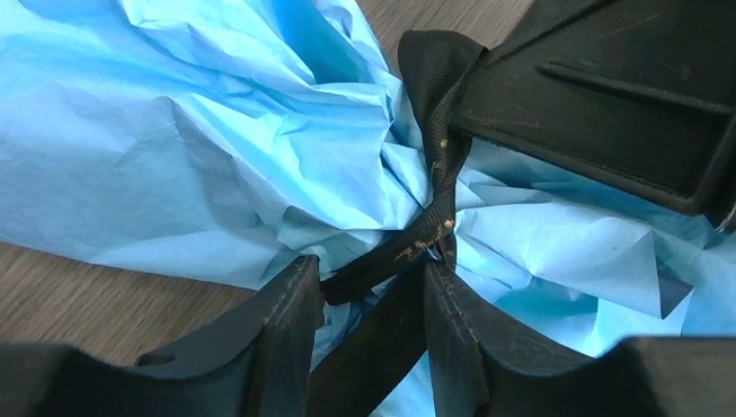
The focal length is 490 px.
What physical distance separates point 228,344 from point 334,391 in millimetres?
71

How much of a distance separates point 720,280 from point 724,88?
2.40 inches

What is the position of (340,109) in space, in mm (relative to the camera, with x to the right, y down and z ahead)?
(-7, -27, 135)

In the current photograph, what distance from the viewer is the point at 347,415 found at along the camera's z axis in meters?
0.144

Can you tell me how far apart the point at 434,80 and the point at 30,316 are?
0.515ft

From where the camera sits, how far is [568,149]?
0.427ft

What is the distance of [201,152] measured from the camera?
0.129 m

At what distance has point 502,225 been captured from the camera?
0.480 ft

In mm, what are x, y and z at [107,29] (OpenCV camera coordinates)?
(-67, -46, 125)

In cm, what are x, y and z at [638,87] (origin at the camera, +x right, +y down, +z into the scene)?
(6.6, -2.9, 11.6)

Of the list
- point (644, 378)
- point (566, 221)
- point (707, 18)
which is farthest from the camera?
point (566, 221)

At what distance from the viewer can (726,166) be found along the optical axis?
10.4 cm

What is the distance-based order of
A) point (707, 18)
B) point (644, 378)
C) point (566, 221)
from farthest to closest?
point (566, 221)
point (707, 18)
point (644, 378)

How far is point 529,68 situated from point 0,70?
0.437 feet

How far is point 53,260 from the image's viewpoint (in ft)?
0.564

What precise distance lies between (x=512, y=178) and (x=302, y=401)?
96 millimetres

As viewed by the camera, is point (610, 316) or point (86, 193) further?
point (610, 316)

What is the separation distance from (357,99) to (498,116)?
41 millimetres

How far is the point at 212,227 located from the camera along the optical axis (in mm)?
142

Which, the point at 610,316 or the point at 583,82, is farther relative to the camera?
the point at 610,316

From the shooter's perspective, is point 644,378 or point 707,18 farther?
point 707,18

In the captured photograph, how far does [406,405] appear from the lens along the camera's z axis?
169mm

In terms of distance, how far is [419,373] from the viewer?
16.6cm
